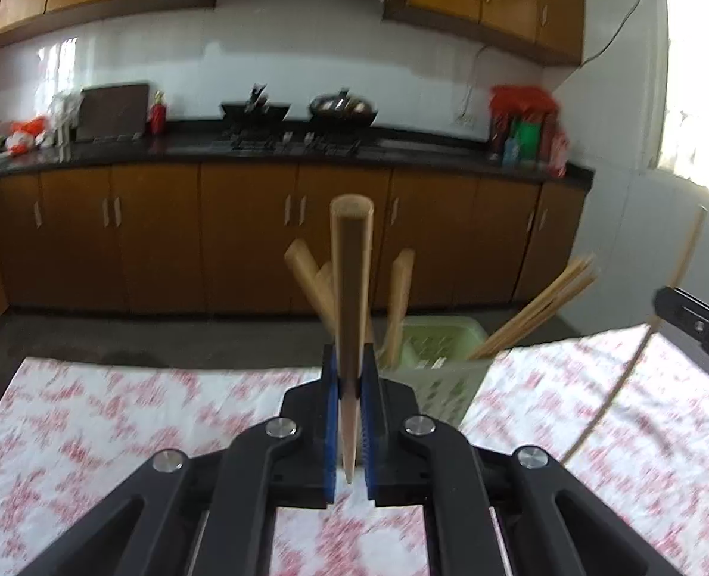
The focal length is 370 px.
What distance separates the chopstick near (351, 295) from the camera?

about 0.087 m

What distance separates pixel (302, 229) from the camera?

about 1.436 m

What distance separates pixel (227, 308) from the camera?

about 1.529 m

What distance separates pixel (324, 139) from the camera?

about 1.499 m

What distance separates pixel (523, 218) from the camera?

about 1.649 m

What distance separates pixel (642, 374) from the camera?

about 0.511 m

